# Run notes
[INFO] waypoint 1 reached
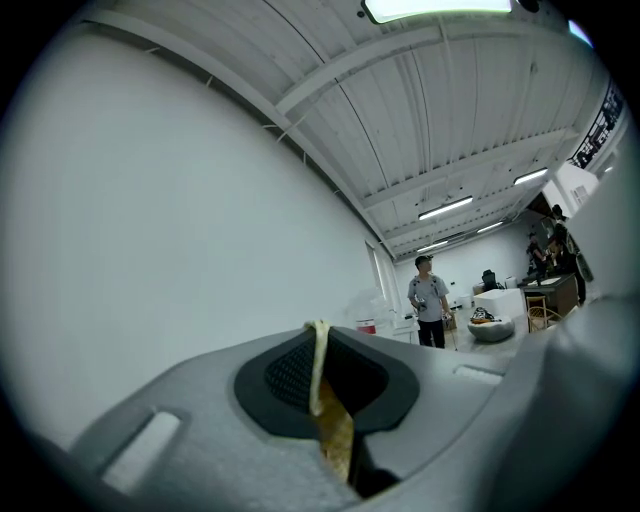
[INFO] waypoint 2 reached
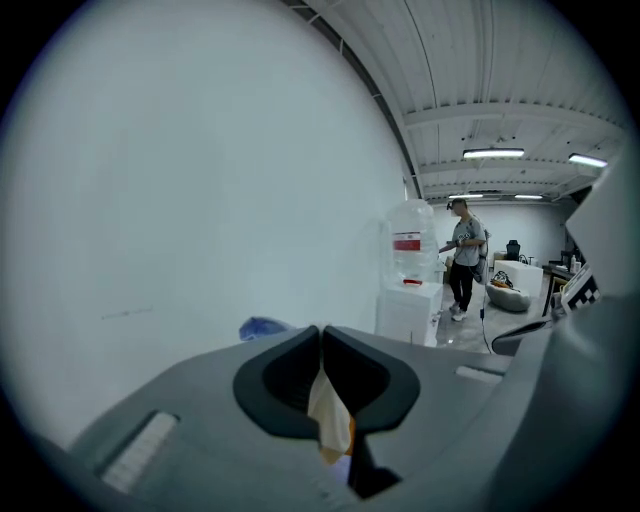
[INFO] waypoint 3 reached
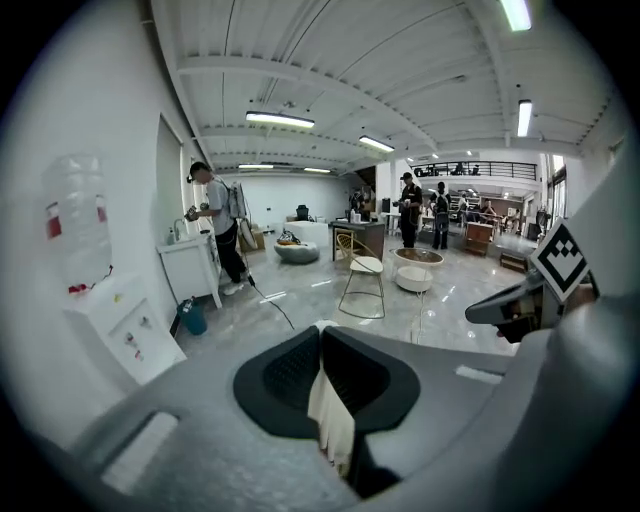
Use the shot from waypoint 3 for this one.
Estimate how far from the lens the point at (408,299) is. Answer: ~1.460 m
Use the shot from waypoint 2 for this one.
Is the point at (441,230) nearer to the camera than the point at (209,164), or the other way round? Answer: the point at (209,164)
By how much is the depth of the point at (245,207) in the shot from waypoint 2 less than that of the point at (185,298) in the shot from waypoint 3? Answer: 0.940 m
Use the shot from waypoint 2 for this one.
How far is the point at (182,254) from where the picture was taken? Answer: ~0.205 m
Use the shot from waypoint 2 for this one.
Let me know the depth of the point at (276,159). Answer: ~0.344 m
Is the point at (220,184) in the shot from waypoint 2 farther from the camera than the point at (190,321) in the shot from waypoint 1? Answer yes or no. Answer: no
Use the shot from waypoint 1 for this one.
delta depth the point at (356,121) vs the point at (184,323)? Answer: ~0.831 m
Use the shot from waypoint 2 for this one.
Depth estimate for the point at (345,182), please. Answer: ~0.602 m
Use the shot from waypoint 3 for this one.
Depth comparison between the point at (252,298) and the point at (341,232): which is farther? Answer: the point at (341,232)
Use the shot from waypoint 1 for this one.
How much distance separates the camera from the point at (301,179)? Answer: ~1.302 m
